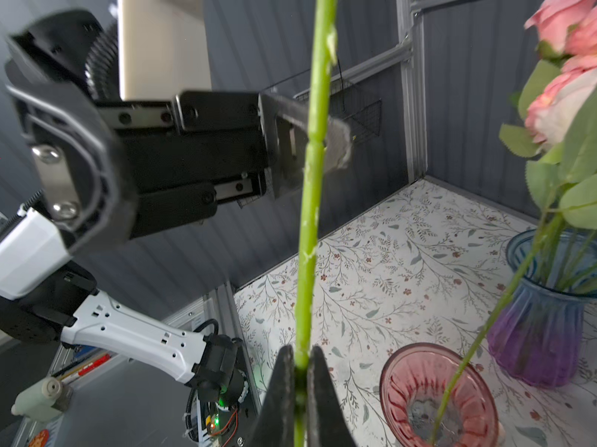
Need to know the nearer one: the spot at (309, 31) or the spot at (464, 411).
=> Of the spot at (464, 411) and the spot at (309, 31), the one nearer the lens is the spot at (464, 411).
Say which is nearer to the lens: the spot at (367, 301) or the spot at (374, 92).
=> Between the spot at (367, 301) and the spot at (374, 92), the lens is nearest to the spot at (367, 301).
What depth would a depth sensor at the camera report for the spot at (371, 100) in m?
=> Judging by eye, the spot at (371, 100) is 0.712 meters from the camera.
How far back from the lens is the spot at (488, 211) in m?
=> The z-distance from the camera to the spot at (488, 211) is 0.648 meters.
